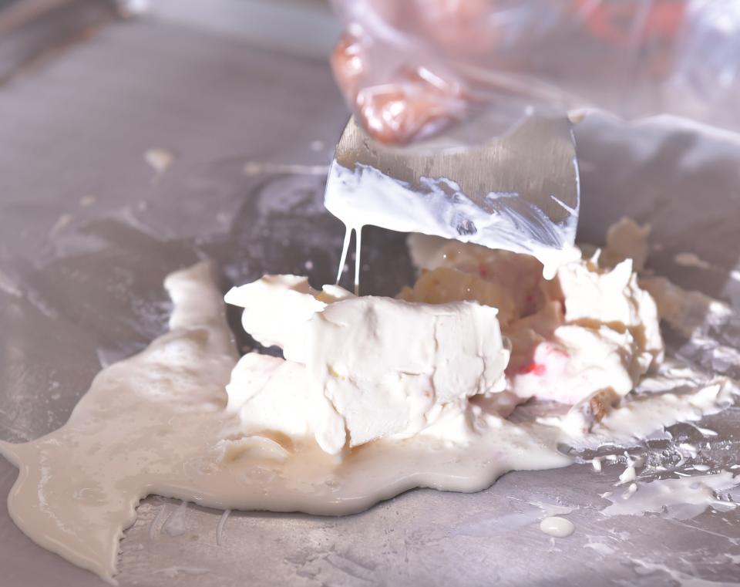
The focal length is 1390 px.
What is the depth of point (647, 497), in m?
0.515
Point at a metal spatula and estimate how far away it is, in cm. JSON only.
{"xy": [465, 190], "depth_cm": 53.7}
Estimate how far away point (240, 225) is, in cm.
66.7
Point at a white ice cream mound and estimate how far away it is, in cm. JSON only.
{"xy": [447, 344], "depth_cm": 51.6}
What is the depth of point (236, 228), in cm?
66.5
